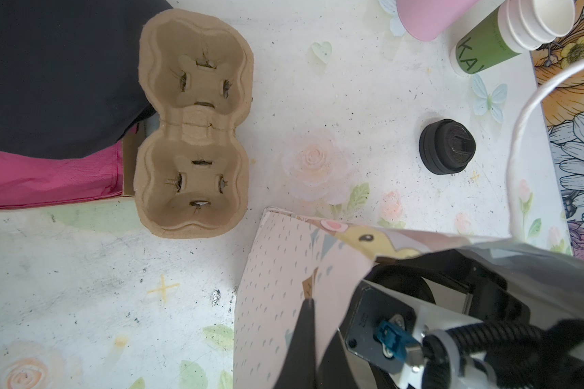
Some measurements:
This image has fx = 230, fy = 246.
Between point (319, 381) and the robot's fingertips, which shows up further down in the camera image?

point (319, 381)

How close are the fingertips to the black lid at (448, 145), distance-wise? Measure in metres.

0.371 m

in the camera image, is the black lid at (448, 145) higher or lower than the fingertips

higher

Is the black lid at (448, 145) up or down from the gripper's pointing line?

down

